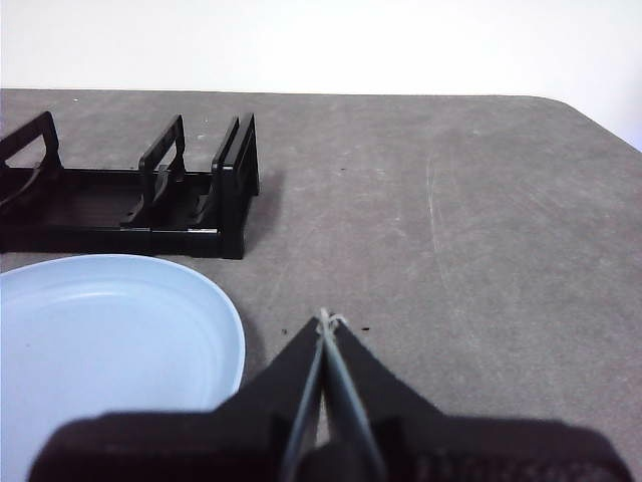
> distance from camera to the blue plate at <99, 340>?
Maybe 279 millimeters.
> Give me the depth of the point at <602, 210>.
437 millimeters or so.
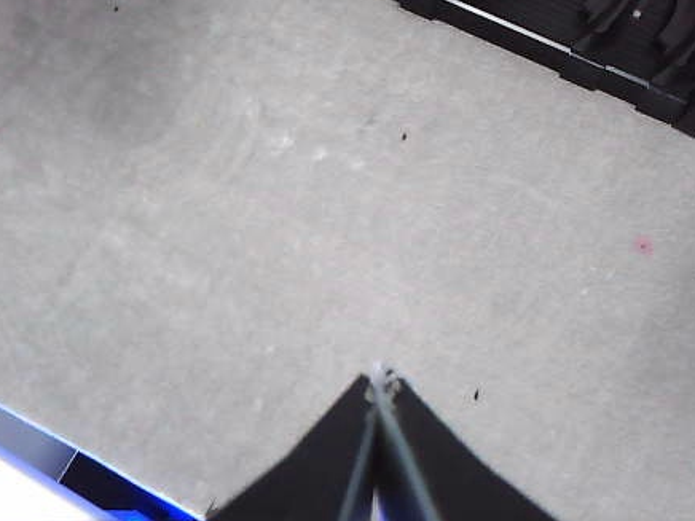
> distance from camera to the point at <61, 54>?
Maybe 490 millimeters.
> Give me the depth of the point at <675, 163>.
431 millimeters or so.
